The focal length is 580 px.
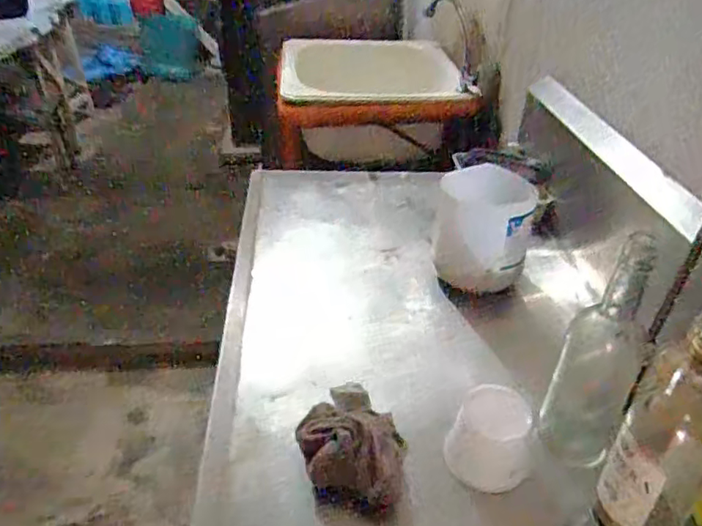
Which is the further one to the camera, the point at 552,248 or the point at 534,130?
the point at 534,130

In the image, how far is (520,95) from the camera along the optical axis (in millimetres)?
1572

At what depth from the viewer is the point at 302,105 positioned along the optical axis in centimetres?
169.2

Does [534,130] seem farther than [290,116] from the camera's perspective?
No

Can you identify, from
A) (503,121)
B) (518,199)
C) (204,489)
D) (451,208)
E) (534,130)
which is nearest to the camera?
(204,489)

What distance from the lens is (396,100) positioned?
1.658 metres

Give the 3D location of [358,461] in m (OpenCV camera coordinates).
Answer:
(0.008, 0.218, 0.639)

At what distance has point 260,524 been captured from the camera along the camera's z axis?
2.006 feet

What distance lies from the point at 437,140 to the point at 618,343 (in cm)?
116.4

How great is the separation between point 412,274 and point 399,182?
36.9 cm

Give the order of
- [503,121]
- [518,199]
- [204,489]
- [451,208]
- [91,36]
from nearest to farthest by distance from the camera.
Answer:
[91,36]
[204,489]
[518,199]
[451,208]
[503,121]

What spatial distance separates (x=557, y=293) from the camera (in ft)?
3.743

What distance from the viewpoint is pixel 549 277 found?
1138 mm

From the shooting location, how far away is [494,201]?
963 millimetres

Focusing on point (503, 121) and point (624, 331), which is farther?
point (503, 121)

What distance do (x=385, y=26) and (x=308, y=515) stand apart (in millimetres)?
2075

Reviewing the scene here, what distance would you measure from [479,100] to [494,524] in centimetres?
125.2

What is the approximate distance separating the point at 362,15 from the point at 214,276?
159.5 centimetres

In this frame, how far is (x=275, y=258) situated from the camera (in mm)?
1086

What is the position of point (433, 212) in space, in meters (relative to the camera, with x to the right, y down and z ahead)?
(0.152, -0.094, 1.077)

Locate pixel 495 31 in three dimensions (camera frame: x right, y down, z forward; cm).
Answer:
(38.4, -61.5, 154.8)

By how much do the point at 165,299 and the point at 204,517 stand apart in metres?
0.345

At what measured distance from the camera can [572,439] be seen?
2.316 feet
